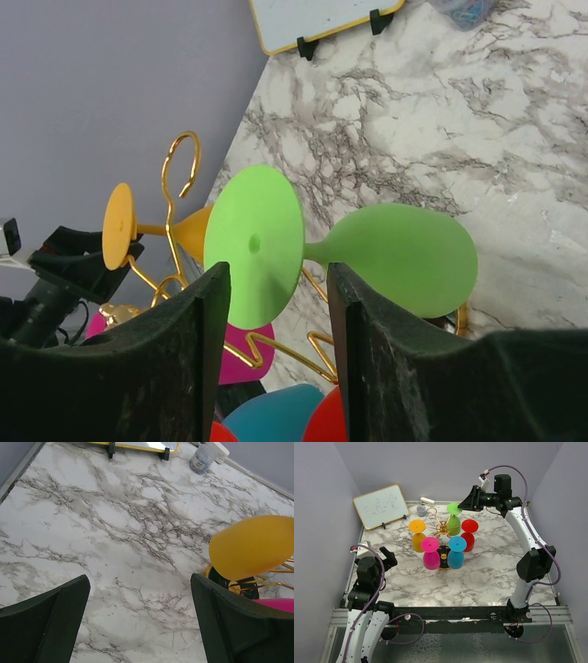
larger camera distance the green bowl near (405, 258) or the point at (480, 139)	The point at (480, 139)
sensor-to-point at (487, 297) distance	37.1 cm
closer to camera (the point at (194, 45) vs the point at (25, 32))	The point at (25, 32)
the point at (487, 297) distance from the green bowl near (405, 258)	21.4 cm
